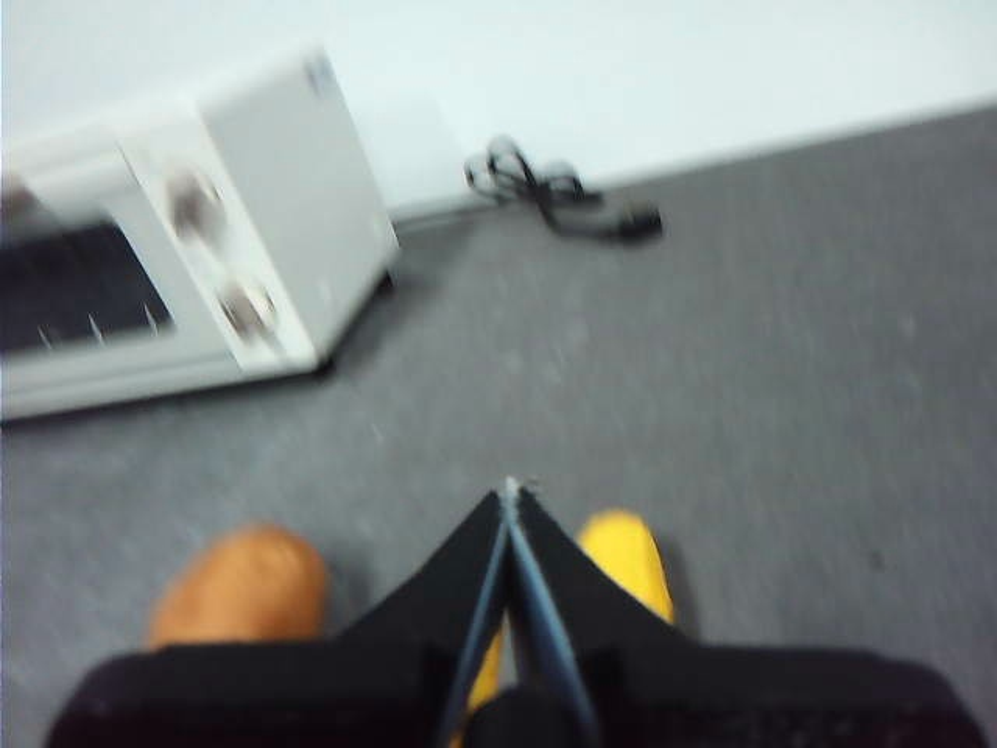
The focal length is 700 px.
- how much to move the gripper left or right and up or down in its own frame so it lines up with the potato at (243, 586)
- Left 10.9 cm, down 11.5 cm.
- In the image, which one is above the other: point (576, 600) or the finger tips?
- The finger tips.
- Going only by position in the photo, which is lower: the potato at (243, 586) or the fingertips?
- The potato at (243, 586).
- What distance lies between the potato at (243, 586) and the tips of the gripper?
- 20.0 cm.
